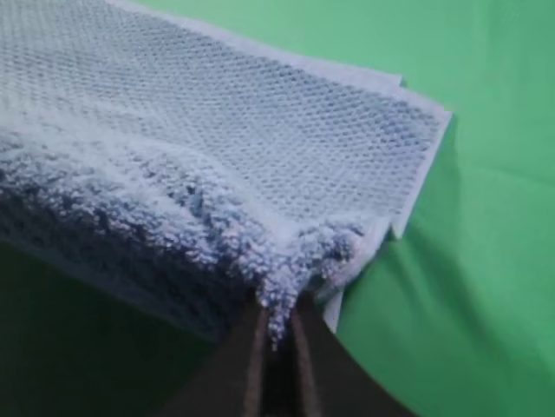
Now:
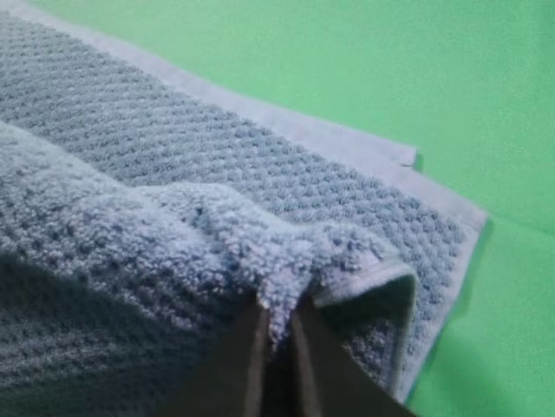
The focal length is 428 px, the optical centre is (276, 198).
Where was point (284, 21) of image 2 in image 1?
[292, 33]
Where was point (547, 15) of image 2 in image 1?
[485, 19]
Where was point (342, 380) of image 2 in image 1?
on the gripper
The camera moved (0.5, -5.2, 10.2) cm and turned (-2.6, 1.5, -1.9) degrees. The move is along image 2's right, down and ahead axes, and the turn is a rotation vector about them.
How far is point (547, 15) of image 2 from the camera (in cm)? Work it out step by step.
In image 1: (485, 19)
Lens distortion: small
With the camera's turn undone = (485, 19) rotated by (2.6, -1.5, 1.9) degrees = (481, 5)
Disparity in x = 481 - 547 = -66 px
Pixels from centre = 481 - 276 = 205 px
Depth = (focal length * move right - pixels from centre * move ahead) / disparity = (428 * 0.5 - 205 * 10.2) / (-66) = (214 - 2091) / (-66) = -1877 / (-66) = 28.4 cm
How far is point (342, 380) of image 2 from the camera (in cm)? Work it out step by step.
In image 1: it moves with the camera, so can't triangulate
Depth ≈ 7.6 cm
